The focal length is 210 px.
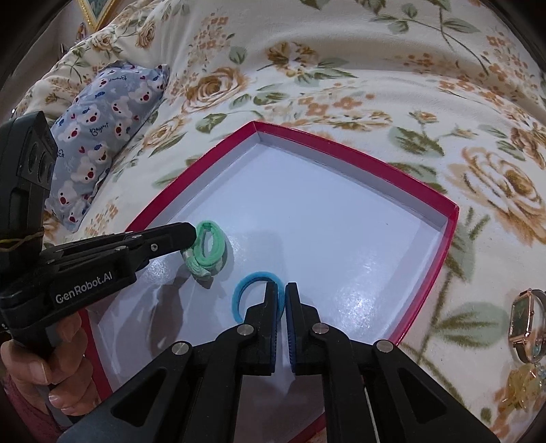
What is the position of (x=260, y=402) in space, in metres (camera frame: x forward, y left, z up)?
(0.097, 0.010, -0.102)

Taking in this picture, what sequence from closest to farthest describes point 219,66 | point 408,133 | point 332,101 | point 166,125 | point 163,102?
point 408,133
point 332,101
point 219,66
point 166,125
point 163,102

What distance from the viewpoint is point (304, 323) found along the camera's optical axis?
8.7 centimetres

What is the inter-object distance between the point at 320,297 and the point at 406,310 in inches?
2.19

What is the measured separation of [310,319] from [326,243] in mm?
64

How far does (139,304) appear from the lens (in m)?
0.153

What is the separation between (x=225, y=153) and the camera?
206mm

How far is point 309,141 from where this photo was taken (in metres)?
0.176

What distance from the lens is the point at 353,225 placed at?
0.472ft

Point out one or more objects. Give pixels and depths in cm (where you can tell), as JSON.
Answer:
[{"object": "shallow red box", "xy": [451, 222], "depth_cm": 10.2}, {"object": "blue patterned pillow", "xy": [102, 136]}, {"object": "blue hair tie", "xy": [242, 288]}, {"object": "yellow trinket", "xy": [522, 388]}, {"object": "green-faced wristwatch", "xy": [523, 317]}, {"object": "green hair tie", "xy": [213, 249]}]

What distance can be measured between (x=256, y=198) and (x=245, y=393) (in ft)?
0.499

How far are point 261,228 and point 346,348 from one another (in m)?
0.114

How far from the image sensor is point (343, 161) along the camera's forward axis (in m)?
0.162

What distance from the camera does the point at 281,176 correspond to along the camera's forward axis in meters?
0.187

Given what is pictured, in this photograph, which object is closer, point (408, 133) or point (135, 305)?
point (135, 305)

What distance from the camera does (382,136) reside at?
0.615 feet

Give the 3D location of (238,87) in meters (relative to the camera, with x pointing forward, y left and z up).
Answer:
(0.351, 0.079, 0.301)

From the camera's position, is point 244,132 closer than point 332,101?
Yes
